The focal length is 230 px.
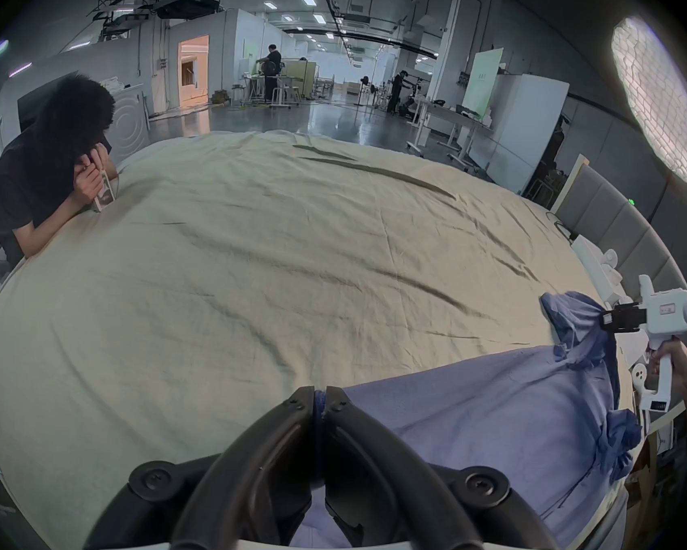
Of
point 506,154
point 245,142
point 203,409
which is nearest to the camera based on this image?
point 203,409

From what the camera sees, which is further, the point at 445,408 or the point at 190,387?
the point at 445,408

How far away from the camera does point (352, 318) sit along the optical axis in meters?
0.236

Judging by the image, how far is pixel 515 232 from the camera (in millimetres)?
507

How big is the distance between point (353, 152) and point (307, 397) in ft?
2.313

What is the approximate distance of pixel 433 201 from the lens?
1.609 ft

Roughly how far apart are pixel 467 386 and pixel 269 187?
0.434m

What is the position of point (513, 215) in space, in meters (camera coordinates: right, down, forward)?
(0.550, -0.199, 0.603)

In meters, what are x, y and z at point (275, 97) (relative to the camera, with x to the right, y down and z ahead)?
(-1.468, -4.131, 4.131)

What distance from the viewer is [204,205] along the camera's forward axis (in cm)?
33.5

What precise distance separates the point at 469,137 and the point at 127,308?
4.007m

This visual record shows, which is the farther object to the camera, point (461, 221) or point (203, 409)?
point (461, 221)

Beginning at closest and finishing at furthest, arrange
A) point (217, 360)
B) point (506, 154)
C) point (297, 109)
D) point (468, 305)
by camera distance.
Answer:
point (217, 360), point (468, 305), point (506, 154), point (297, 109)

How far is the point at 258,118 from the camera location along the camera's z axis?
3.222m

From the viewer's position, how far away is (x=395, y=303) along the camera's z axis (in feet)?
0.859

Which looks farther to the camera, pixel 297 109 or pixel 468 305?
pixel 297 109

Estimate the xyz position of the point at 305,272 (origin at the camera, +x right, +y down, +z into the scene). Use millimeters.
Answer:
(-45, -4, 269)

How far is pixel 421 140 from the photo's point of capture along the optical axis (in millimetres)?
3067

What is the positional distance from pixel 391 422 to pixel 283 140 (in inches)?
30.48

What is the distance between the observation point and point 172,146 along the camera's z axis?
591 millimetres

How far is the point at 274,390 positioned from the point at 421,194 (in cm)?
50.0

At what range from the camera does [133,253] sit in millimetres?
238

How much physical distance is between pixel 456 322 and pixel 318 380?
0.181 meters
